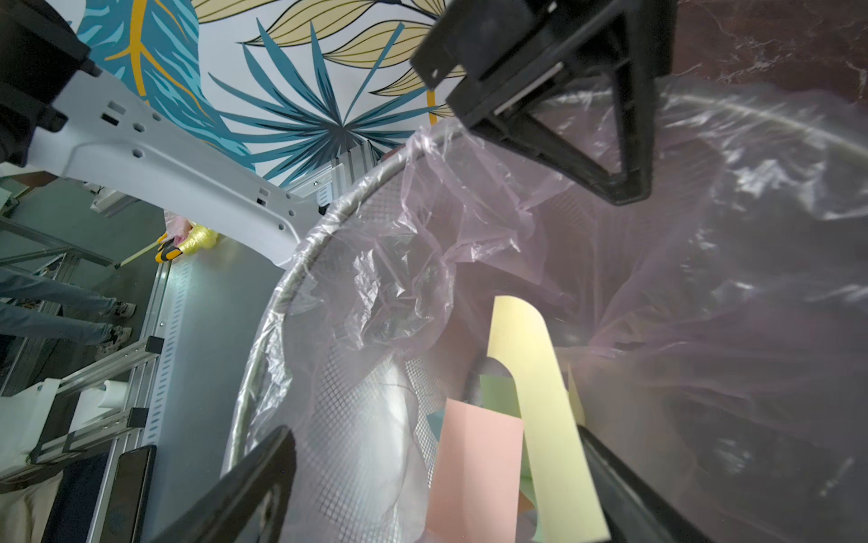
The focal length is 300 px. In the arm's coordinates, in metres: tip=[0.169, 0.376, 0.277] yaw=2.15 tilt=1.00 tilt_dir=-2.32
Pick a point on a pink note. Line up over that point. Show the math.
Pink note: pixel (474, 471)
Where the gripper would land: (493, 442)
Gap right in the picture ~ -0.011 m
Gap up in the picture ~ -0.015 m
Picture right, in the arm's axes = (cos(yaw), sin(yaw)) = (cos(2.15), sin(2.15)) = (-0.547, 0.837)
Picture up, in the arm's axes = (-sin(yaw), cos(yaw)) = (-0.837, -0.547)
Move = gap right * picture right + gap up * picture up = -0.011 * (-0.547, 0.837) + (-0.015) * (-0.837, -0.547) = (0.019, -0.001) m
Target = tip + move = (0.169, 0.376) + (0.019, -0.001) = (0.188, 0.375) m
Length of the move = sqrt(0.019**2 + (-0.001)**2) = 0.019 m
Already lined up (within 0.02 m)? 0.019 < 0.02, so yes
